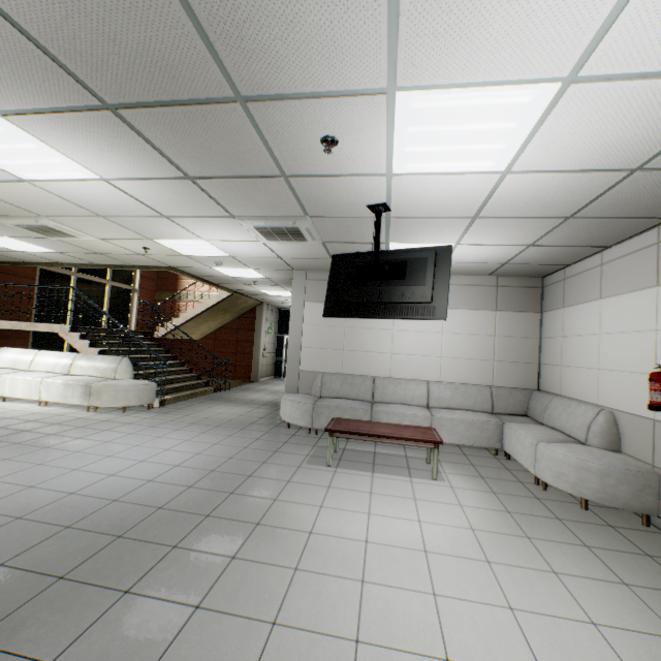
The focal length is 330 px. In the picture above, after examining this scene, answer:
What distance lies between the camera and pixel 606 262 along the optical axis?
15.2 ft

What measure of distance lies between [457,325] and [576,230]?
2916mm

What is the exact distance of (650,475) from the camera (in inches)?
137

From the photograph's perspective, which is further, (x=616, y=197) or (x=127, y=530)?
(x=616, y=197)

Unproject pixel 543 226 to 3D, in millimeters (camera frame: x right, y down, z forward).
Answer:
(2572, -1252, 3986)

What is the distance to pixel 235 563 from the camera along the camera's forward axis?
2.50 m

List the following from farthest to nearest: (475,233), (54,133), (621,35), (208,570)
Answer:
(475,233) → (54,133) → (208,570) → (621,35)

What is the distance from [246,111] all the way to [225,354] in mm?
12388

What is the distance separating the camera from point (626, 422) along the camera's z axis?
4.07 meters

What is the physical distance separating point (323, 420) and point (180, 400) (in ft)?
14.4

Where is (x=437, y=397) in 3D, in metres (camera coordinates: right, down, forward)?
(2.08, 1.30, 6.43)

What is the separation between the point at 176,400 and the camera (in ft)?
27.1

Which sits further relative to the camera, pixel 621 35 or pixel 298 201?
pixel 298 201

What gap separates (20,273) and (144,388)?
578cm

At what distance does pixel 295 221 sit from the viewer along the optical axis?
4254 mm

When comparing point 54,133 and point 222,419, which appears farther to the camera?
point 222,419

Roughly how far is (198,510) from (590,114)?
4.45 metres

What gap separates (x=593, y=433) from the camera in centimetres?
427

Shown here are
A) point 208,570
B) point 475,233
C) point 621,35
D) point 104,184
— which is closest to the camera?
point 621,35

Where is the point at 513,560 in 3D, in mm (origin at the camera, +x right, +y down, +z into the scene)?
(1535, 1924, 2768)

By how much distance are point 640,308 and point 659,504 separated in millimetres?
2176

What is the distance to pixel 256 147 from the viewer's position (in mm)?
2750

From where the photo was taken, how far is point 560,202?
3359 mm
